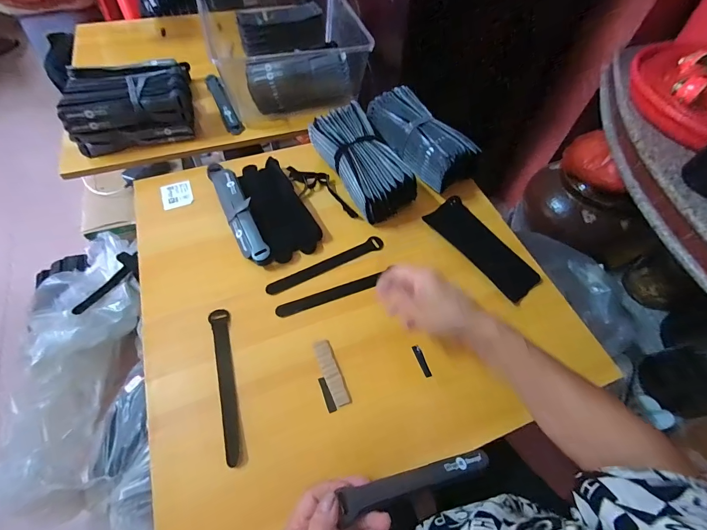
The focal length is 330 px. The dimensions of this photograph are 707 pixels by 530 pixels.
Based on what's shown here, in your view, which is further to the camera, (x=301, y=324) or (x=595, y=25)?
(x=595, y=25)

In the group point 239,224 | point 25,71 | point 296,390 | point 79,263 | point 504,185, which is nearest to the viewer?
point 296,390

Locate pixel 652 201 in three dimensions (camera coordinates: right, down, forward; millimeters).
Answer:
(508, -107, 560)

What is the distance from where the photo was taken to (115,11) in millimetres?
1338

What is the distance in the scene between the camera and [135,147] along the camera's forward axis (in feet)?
2.08

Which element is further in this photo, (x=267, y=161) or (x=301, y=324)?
(x=267, y=161)

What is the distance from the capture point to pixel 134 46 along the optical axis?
83.0 centimetres

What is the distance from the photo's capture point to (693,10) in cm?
74.4

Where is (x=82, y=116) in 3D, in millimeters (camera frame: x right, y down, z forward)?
(-457, -249, 562)

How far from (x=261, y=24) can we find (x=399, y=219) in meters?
0.61

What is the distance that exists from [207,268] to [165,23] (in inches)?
32.23

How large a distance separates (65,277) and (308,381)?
748 mm

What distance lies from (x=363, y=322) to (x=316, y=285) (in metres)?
0.09

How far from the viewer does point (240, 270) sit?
0.50m

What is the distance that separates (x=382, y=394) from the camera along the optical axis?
44.3 cm

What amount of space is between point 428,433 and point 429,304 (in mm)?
186

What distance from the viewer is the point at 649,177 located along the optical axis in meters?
0.56

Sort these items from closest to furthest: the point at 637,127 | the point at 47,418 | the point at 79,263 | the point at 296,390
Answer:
the point at 296,390, the point at 637,127, the point at 47,418, the point at 79,263

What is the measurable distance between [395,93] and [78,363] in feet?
3.00

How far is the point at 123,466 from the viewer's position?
0.60 m

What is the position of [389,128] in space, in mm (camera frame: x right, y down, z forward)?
(66, -249, 607)

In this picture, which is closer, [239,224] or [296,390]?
[296,390]

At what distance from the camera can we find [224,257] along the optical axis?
1.679 feet
